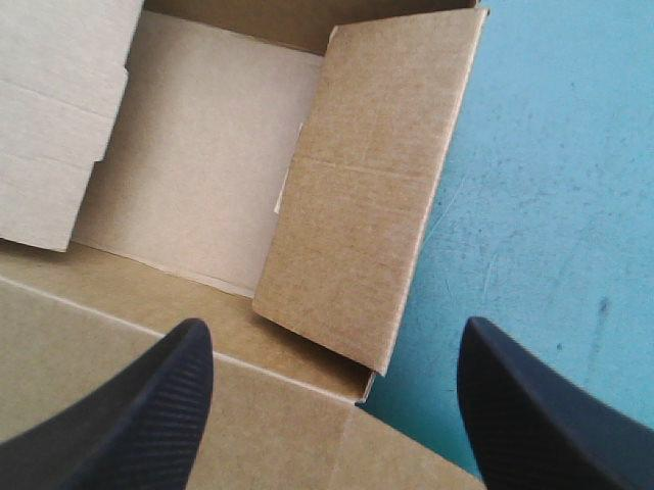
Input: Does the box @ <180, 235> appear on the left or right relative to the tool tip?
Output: left
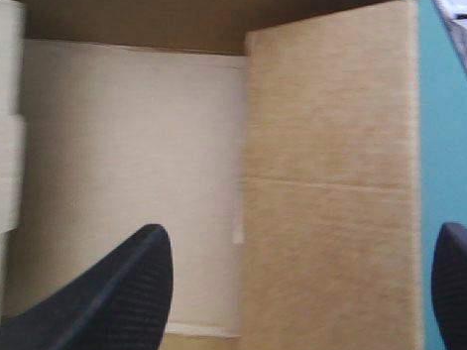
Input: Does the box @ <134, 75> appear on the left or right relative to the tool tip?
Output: left
